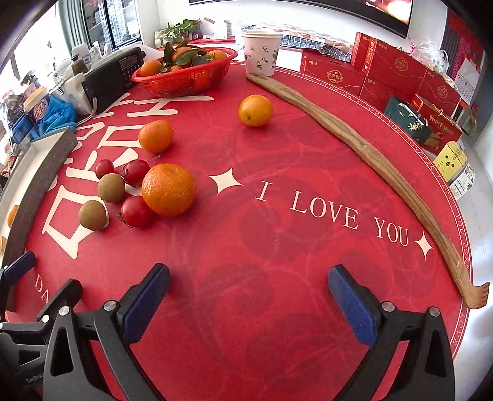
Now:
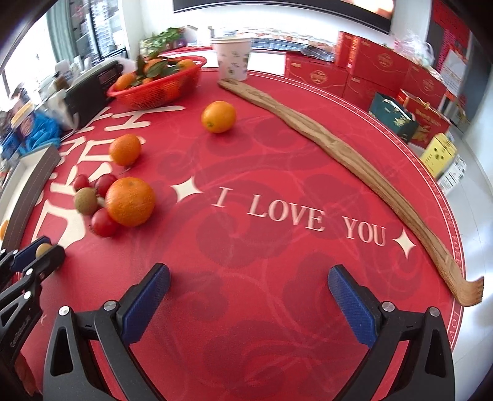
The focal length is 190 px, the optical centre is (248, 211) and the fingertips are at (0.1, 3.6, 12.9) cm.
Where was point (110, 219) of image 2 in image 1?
[145, 208]
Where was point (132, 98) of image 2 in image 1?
[159, 85]
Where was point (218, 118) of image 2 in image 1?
[256, 112]
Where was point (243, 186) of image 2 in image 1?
[284, 181]
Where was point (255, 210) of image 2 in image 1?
[297, 206]
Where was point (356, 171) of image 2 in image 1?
[384, 175]
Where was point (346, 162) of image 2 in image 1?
[375, 165]
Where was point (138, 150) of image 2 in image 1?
[171, 137]
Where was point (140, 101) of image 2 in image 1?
[168, 88]
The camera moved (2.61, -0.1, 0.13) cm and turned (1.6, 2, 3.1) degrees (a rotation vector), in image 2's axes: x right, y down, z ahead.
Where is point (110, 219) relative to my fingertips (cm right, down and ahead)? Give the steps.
Same point in image 1: (145, 208)
Lens distortion: too large to triangulate
Depth by eye: about 11.4 cm
Right of the camera: about -10.2 cm
Down from the camera: about 0.6 cm
From the fingertips = (right, down, depth) - fingertips = (-10.2, 0.6, 11.4) - (0.1, 3.6, 12.9) = (-10.3, -3.0, -1.5) cm
If I closed now, would that point be between the fingertips? no
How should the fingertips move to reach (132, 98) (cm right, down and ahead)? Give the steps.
Same point in image 1: (159, 85)
Lens distortion: too large to triangulate
Depth by eye: about 19.5 cm
Right of the camera: about -16.2 cm
Down from the camera: about -15.7 cm
From the fingertips = (right, down, depth) - fingertips = (-16.2, -15.7, 19.5) - (0.1, 3.6, 12.9) = (-16.3, -19.3, 6.6) cm
If I closed now, would that point be between the fingertips? no
